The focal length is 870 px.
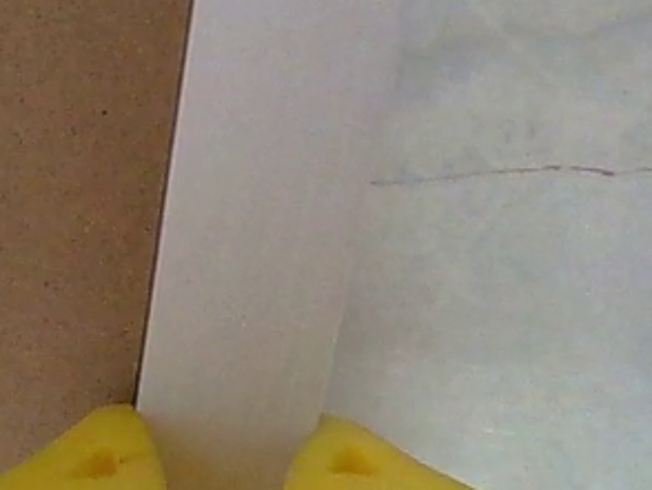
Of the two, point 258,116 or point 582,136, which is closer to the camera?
point 258,116

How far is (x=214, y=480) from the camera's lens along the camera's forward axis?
8.0 cm

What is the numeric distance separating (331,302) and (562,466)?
48 mm

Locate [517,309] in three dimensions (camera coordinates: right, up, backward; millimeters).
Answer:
(23, -7, -111)

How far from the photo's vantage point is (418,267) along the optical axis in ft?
0.357

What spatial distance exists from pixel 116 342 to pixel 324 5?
0.186ft

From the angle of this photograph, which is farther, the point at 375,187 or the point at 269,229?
the point at 375,187

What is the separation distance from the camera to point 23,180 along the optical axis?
10.6cm

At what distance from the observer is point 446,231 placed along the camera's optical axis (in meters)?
0.107

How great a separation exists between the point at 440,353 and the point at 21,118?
6.0 cm

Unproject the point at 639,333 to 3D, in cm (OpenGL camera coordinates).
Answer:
(3.7, -1.0, -11.1)

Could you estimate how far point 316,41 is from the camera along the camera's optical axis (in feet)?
0.261

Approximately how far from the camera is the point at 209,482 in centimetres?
7.9

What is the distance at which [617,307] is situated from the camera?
11.0 centimetres

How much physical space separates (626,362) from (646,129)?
29mm

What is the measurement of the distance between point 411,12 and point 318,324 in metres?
0.037

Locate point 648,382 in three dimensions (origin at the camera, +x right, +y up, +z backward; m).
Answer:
(0.038, -0.016, -0.114)

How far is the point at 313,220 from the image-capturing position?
0.085 metres

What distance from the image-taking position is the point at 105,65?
100 millimetres

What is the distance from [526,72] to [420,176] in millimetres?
17
